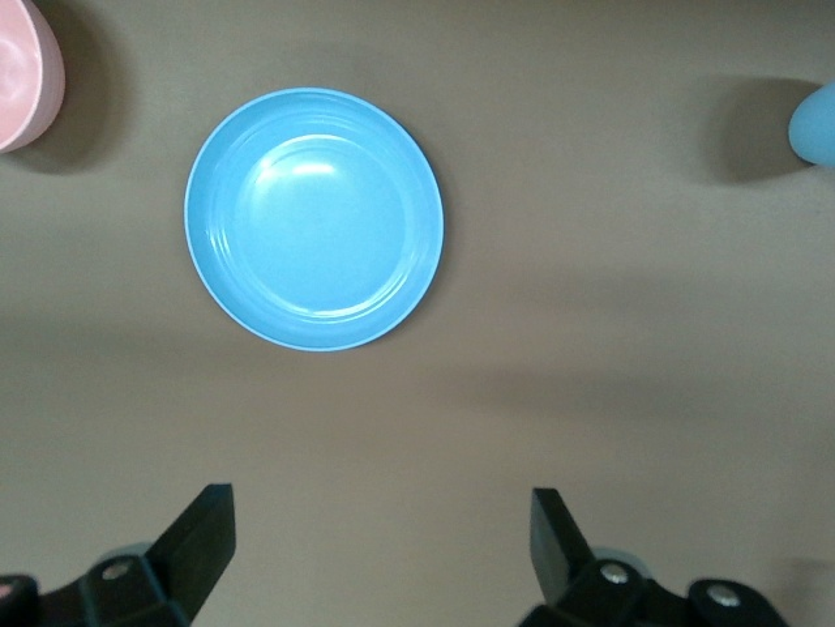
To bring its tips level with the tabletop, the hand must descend 0.266 m.
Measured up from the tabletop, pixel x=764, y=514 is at 0.000 m.
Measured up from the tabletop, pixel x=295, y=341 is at 0.018 m.
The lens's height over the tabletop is 0.410 m.
